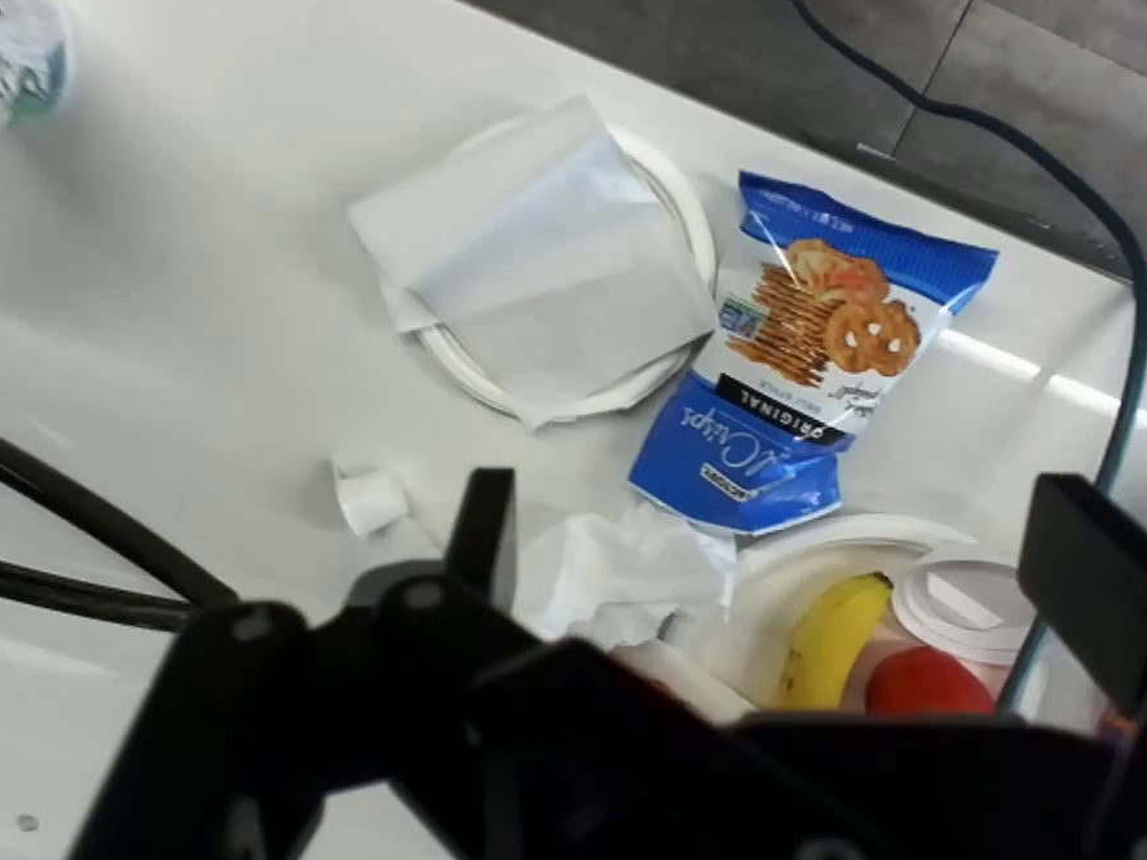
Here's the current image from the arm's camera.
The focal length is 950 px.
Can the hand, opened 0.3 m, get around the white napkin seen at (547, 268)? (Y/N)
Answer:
Y
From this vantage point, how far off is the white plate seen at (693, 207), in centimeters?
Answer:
About 46 cm
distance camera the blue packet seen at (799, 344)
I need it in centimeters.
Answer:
About 44 cm
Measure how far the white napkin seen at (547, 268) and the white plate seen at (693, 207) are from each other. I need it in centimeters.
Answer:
About 8 cm
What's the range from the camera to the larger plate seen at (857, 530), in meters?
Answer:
About 0.51 m
